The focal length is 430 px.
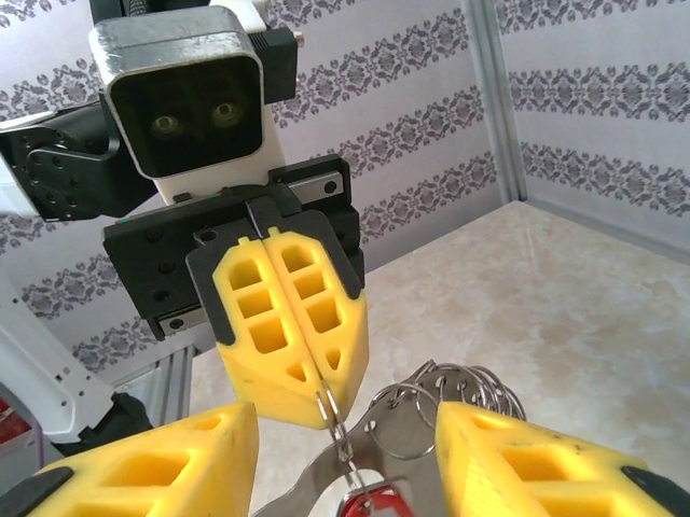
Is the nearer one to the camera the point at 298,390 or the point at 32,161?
the point at 298,390

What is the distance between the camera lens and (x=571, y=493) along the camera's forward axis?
0.189 ft

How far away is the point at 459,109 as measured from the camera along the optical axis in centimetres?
80.8

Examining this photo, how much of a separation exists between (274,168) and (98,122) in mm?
134

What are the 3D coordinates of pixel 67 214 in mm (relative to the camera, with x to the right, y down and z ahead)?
(-161, -28, 243)

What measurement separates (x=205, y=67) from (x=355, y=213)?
97 mm

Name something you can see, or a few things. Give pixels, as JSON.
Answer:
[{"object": "wire", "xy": [336, 425]}]

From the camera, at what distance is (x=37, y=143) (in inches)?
9.10

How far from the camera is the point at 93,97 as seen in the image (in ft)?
2.086

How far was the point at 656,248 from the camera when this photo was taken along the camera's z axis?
1.990 feet

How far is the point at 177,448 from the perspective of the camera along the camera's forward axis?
70mm

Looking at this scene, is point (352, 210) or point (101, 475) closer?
point (101, 475)

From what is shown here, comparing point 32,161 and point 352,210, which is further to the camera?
point 32,161

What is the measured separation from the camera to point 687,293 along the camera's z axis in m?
0.506

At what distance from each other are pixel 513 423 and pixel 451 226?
0.852 m

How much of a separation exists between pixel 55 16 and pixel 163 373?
22.99 inches

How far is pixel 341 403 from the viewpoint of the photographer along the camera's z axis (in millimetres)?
126

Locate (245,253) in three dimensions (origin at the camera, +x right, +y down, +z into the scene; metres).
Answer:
(-0.034, -0.003, 0.143)
